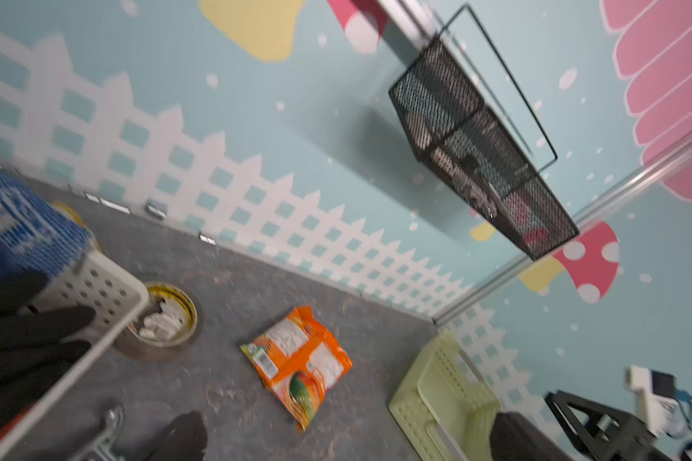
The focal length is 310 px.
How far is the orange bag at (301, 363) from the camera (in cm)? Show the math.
Physical span ≈ 12.1 cm
Edges: (272, 327), (326, 392)
Apparent span = √((326 − 272)² + (392 − 327)²) = 85 px
Distance = focal length × physical span ÷ apparent span = 310 × 12.1 ÷ 85 = 44.1 cm
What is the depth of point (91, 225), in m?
0.394
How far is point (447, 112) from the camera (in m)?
0.459
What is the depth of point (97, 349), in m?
0.244
